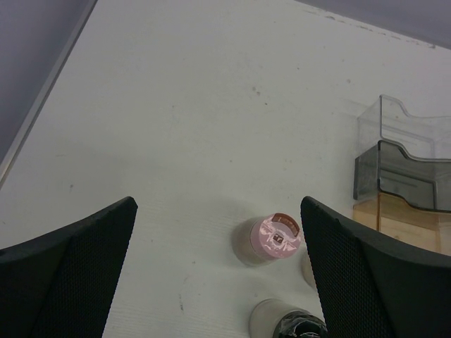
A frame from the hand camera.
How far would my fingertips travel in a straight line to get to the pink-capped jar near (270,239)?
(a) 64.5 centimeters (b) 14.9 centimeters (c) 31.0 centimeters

(b)

